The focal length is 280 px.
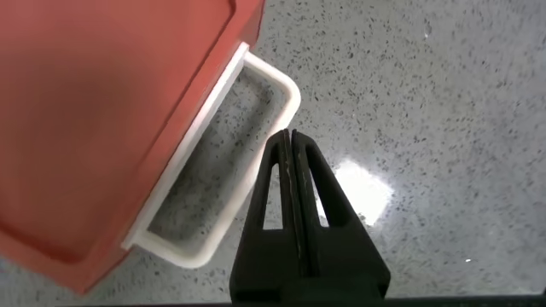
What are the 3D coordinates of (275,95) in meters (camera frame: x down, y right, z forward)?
(-0.048, 0.006, 0.232)

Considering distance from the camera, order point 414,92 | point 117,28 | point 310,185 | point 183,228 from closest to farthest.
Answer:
1. point 310,185
2. point 117,28
3. point 183,228
4. point 414,92

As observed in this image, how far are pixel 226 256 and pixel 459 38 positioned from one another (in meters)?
0.284

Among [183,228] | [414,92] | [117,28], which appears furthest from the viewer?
[414,92]

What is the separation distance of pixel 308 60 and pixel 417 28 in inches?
4.17

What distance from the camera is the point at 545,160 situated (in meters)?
0.259

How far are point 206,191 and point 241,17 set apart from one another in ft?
0.442

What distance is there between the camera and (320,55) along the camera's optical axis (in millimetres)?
236

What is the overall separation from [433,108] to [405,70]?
0.043 m

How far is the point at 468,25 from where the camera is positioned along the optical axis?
0.824 ft

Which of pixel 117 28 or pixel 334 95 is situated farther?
pixel 334 95

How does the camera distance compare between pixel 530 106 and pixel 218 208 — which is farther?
pixel 530 106

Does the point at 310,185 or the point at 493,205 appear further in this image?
the point at 493,205

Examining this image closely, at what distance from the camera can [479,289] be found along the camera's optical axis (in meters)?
0.251

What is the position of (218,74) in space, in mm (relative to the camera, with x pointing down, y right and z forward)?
(-46, -29, 164)

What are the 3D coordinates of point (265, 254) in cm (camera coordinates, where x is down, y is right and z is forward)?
(2.8, -0.1, 7.4)

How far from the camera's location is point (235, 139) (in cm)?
22.9

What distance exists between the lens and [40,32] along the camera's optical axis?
0.147 meters

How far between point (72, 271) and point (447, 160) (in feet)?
0.955

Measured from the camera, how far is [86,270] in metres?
0.143

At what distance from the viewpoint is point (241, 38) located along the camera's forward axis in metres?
0.166

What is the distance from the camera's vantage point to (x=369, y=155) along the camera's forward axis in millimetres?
241

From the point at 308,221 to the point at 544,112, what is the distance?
313mm
